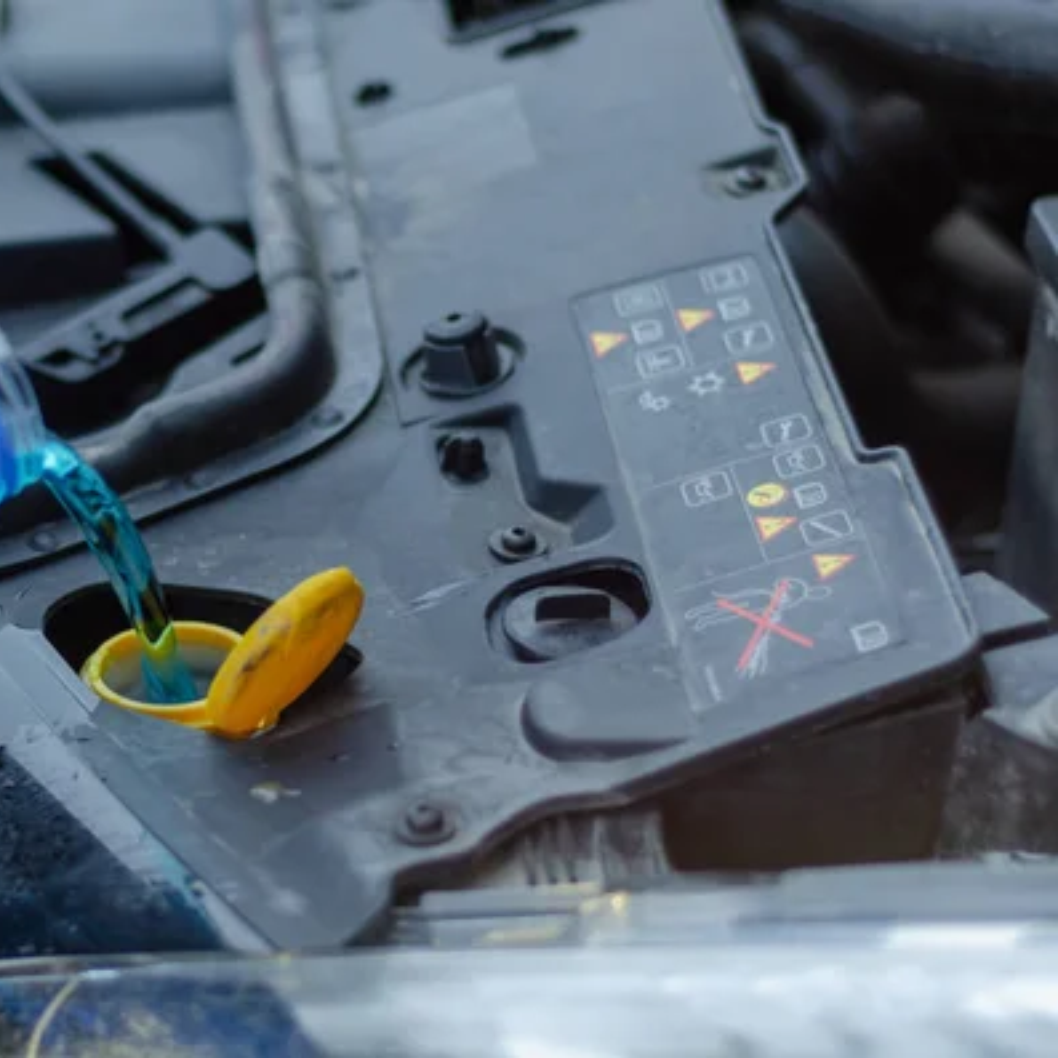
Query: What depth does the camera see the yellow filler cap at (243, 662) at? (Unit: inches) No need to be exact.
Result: I'd say 29 inches.
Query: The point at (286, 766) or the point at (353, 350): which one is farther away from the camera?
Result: The point at (353, 350) is further.
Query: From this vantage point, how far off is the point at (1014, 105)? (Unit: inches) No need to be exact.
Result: 36 inches or so.
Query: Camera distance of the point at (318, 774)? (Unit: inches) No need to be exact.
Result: 28 inches, roughly.
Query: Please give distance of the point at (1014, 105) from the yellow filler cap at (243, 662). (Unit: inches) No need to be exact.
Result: About 15 inches, straight-line.
